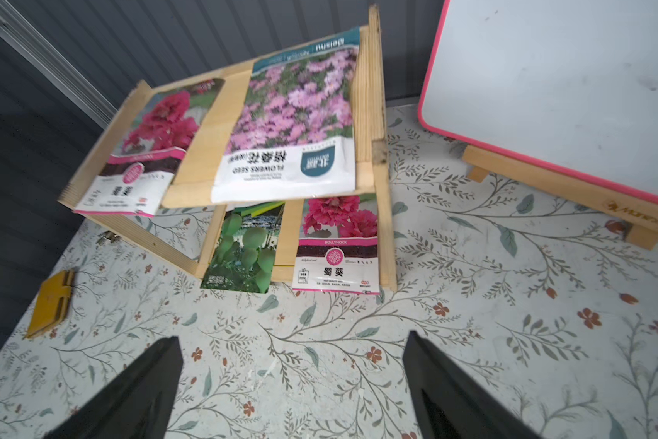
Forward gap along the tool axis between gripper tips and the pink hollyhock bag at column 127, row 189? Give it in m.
~0.169 metres.
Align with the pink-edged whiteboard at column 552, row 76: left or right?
Right.
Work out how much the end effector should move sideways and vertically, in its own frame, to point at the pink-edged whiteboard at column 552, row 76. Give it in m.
Right: 0.259 metres / up: 0.077 metres.
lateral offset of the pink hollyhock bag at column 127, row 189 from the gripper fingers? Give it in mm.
Left: 166 millimetres.
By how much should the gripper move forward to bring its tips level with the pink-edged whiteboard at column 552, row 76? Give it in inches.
~9.0 inches.
